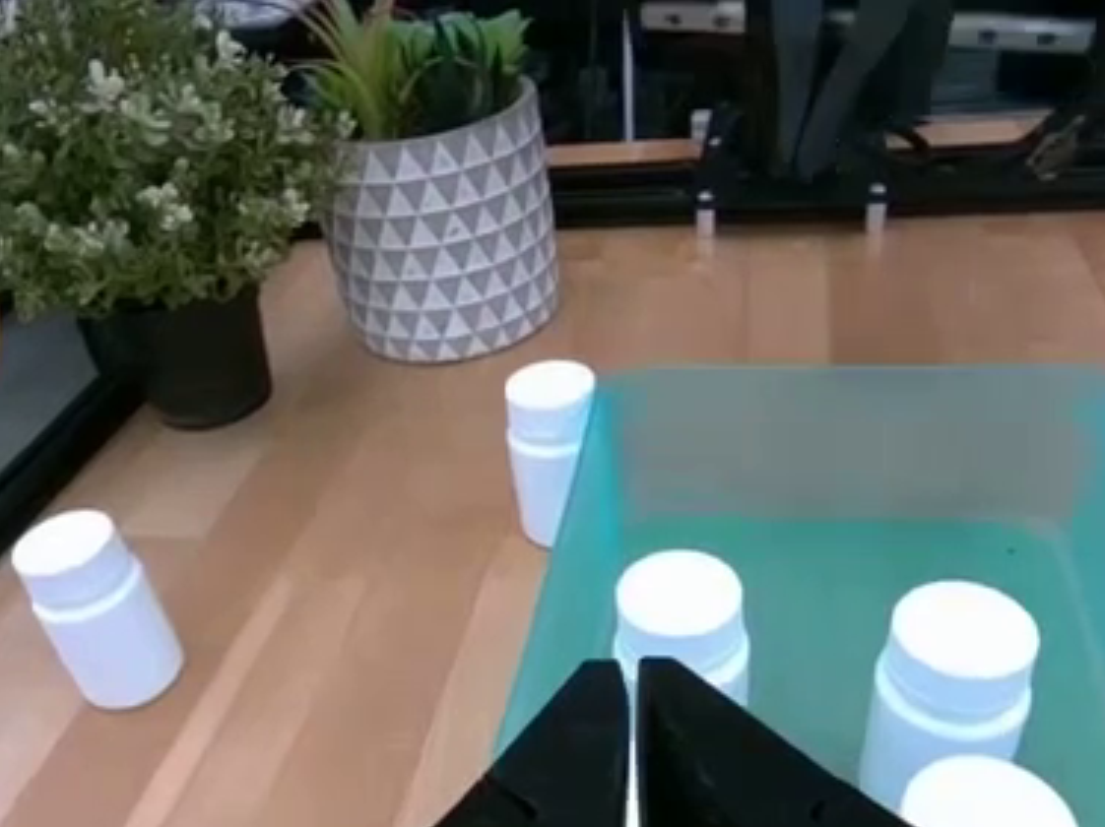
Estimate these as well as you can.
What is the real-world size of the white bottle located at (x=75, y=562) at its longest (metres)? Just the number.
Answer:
0.078
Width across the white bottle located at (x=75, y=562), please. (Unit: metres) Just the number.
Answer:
0.040
